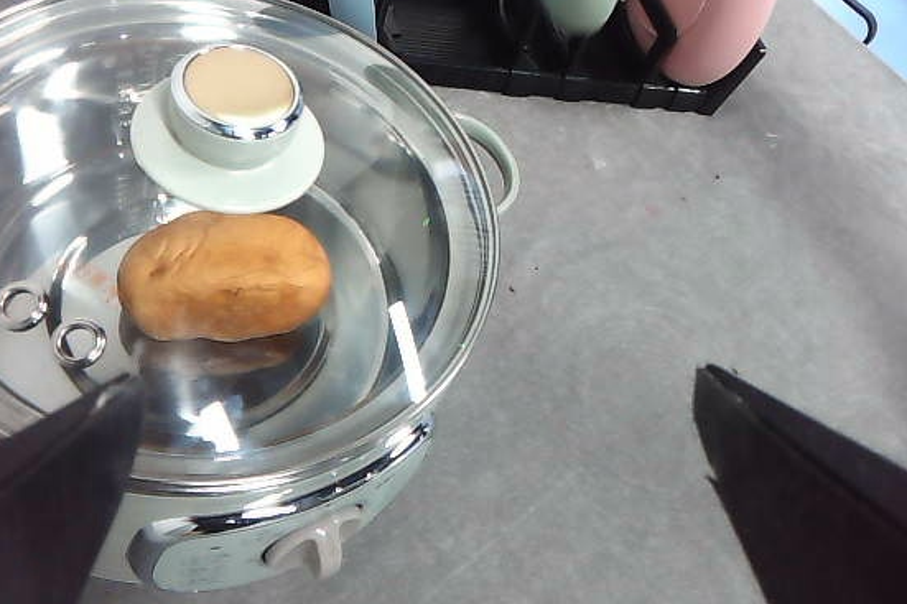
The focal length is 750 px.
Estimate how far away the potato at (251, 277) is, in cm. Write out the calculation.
Real size ~ 9.2 cm
Edges: (119, 274), (330, 279)
Apparent size = sqrt((330 - 119)**2 + (279 - 274)**2) = 211 px
Depth = focal length * real size / apparent size = 750 * 9.2 / 211 = 32.7 cm
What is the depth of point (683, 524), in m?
0.44
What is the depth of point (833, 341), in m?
0.57
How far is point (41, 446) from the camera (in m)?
0.09
